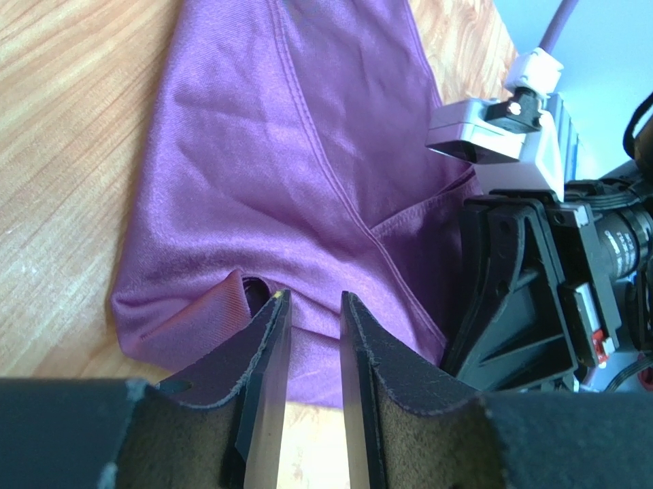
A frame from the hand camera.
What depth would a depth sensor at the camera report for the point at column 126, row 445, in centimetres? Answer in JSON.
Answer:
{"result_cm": 3.0}
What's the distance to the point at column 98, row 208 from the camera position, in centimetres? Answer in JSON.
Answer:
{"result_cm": 14.5}
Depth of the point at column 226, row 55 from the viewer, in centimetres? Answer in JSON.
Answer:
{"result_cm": 19.0}
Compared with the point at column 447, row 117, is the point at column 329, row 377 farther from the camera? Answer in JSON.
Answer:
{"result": false}
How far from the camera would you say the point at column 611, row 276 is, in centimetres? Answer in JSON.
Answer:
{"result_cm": 24.8}
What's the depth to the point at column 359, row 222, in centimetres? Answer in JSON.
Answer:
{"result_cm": 23.0}
